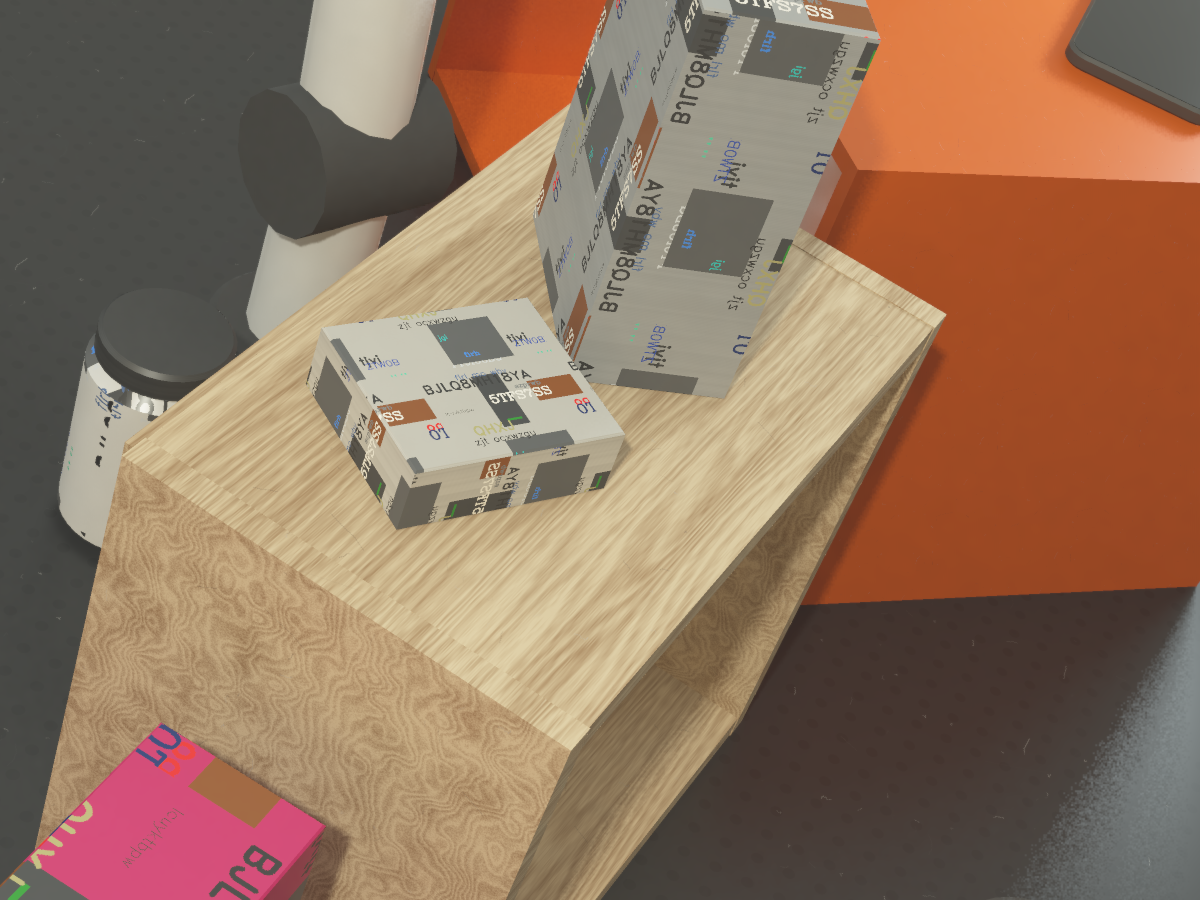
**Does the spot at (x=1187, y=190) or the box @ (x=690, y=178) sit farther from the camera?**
the spot at (x=1187, y=190)

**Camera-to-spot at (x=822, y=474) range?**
1023 mm

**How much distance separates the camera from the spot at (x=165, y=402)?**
1034 mm

